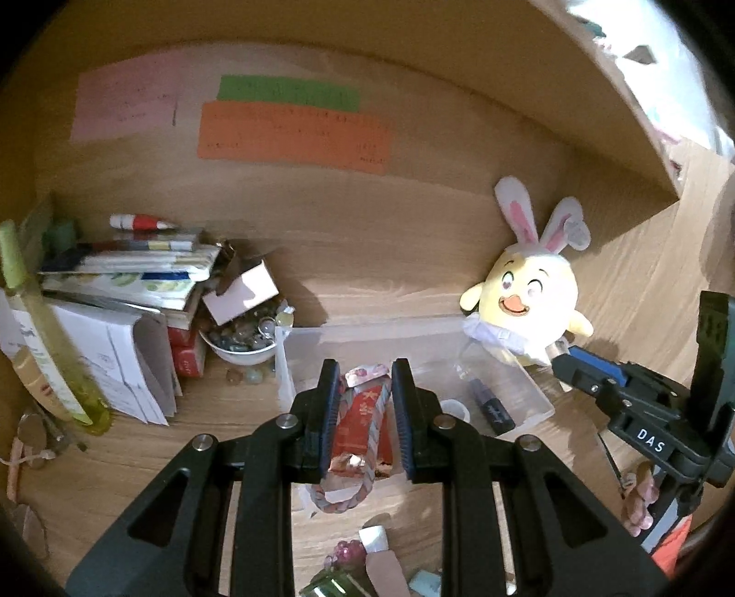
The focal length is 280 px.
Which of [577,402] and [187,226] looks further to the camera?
[577,402]

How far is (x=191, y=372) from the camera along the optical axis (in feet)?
0.800

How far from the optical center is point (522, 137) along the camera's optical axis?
1.025ft

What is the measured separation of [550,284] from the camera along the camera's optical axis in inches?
12.68

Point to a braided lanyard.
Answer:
(337, 498)

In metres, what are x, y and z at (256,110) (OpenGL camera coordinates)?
(-0.110, 0.185, -0.219)

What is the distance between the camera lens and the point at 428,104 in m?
0.262

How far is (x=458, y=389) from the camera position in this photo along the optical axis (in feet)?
1.114

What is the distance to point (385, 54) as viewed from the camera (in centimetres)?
20.0

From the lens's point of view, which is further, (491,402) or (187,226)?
(491,402)

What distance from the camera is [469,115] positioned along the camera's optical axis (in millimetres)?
280

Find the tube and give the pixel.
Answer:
(383, 557)

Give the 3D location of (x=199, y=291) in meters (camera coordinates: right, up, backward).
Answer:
(-0.162, 0.005, -0.239)

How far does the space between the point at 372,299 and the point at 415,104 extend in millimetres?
266

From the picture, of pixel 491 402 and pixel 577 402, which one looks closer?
pixel 491 402

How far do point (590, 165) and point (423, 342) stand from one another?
395 millimetres

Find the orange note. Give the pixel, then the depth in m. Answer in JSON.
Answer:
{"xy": [294, 137], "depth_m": 0.249}

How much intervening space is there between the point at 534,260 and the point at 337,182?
27.7cm

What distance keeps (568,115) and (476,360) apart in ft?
1.098

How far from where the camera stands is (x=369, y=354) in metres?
0.312
